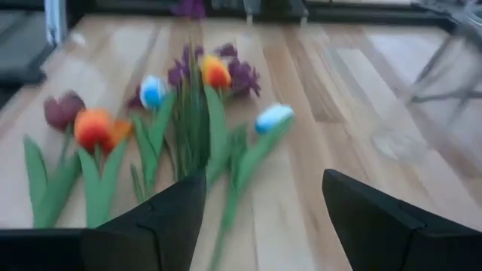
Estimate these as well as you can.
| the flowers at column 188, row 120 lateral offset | Left: 6.5cm. |
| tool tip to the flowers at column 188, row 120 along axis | 14.5cm. |
